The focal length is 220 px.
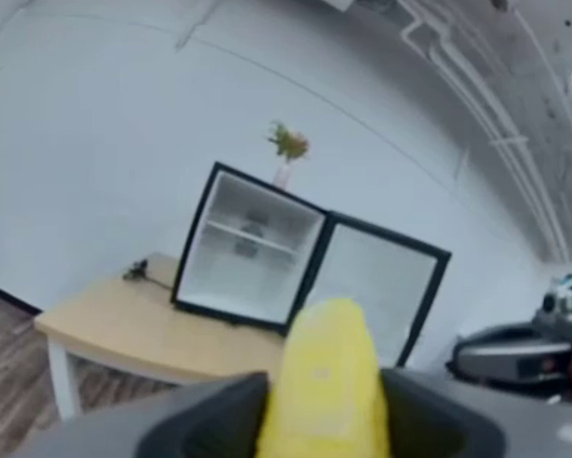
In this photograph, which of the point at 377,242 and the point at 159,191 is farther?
the point at 159,191

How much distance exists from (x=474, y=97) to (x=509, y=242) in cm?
222.1

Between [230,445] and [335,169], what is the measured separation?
1622 mm

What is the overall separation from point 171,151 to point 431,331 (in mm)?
2805

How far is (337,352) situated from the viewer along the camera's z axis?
0.329 feet

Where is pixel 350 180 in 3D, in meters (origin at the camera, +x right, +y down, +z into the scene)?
(0.463, -0.367, 1.591)

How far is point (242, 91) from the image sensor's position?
4.559 feet

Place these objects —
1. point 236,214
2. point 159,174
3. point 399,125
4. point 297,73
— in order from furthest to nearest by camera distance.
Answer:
point 399,125 > point 297,73 > point 159,174 > point 236,214

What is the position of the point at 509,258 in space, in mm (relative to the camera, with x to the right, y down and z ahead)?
(3198, 321, 2272)

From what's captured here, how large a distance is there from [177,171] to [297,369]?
4.738 feet

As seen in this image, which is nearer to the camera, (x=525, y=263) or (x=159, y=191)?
(x=159, y=191)

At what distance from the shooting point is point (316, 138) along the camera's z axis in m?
1.520

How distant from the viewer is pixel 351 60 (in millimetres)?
1567

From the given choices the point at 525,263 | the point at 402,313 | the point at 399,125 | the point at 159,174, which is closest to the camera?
the point at 402,313

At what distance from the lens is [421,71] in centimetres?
174.1

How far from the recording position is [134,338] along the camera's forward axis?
1.479ft

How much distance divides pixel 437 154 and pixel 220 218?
6.669 feet

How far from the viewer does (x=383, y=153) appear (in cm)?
165.2

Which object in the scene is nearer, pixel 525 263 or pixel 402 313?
pixel 402 313

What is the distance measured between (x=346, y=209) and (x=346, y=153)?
1.363ft

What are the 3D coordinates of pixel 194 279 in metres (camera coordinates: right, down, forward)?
(-0.338, 0.178, 0.794)

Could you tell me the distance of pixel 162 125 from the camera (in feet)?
4.200

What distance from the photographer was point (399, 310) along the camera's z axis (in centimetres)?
58.6
